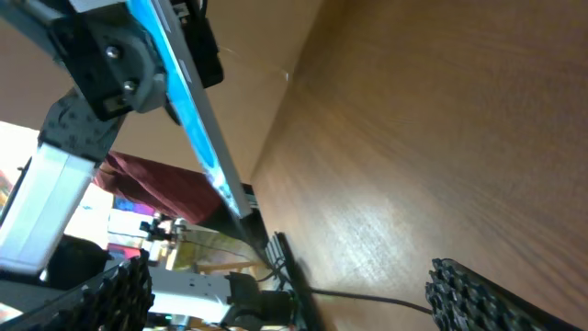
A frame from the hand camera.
Input: Quick one: the spot at 110,115 or the spot at 352,13, which is farther out from the camera? Answer in a sentence.
Output: Comparing how far the spot at 352,13 and the spot at 110,115 are from the camera, the farther is the spot at 352,13.
Input: the depth at the spot at 63,154? Roughly is fine. Answer in a sentence.
Output: The distance between the lens and the spot at 63,154 is 0.30 m.
Input: Camera distance of the spot at 163,230? Roughly is fine. Answer in a sentence.
Output: Measured from the camera, the spot at 163,230 is 2.10 m away.
Input: What's the distance to the spot at 480,109 from the camera position? Roughly is fine. Answer in a sentence.
Output: The camera sees the spot at 480,109 at a depth of 0.35 m.
Input: What's the camera depth reading for the spot at 161,228? Roughly is fine. Answer in a sentence.
Output: The distance between the lens and the spot at 161,228 is 2.10 m.
Input: Distance of the spot at 439,190 from the lens? Roughly is fine. Answer in a sentence.
Output: The depth of the spot at 439,190 is 0.38 m.
Input: Can you estimate how far the spot at 439,190 is from the spot at 352,13? Roughly is fine. Answer in a sentence.
Output: A straight line from the spot at 352,13 to the spot at 439,190 would be 0.49 m long.
